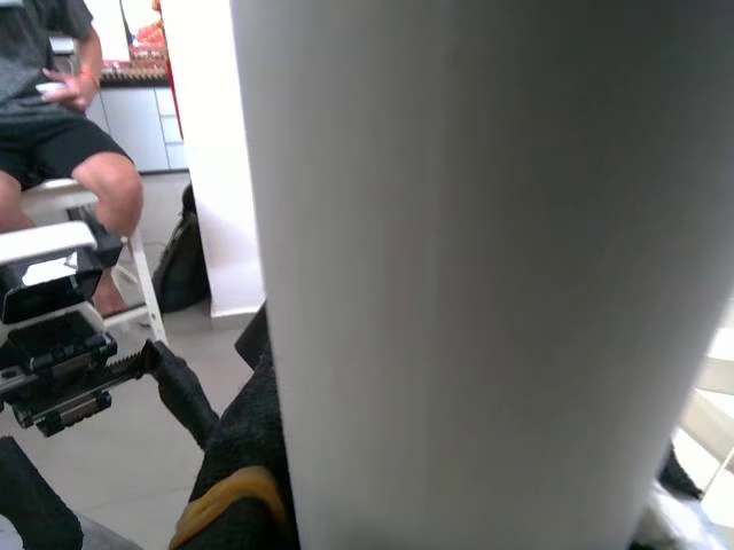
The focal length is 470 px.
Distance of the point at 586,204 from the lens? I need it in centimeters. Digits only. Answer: 4.0
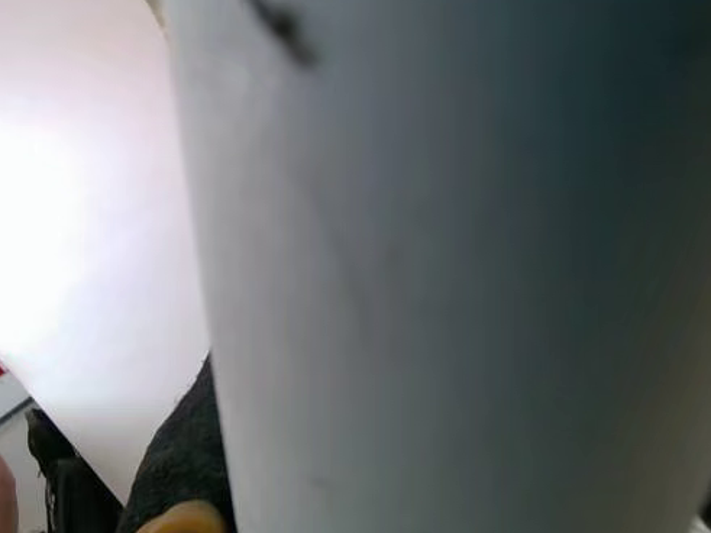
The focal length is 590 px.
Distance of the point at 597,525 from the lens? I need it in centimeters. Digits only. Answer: 6.0
